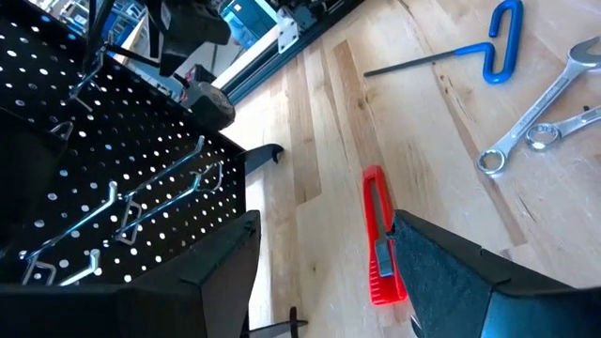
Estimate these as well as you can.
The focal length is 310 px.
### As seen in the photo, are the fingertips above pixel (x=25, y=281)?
yes

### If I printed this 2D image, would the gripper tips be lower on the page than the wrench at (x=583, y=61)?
yes

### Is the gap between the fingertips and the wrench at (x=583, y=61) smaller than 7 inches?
no

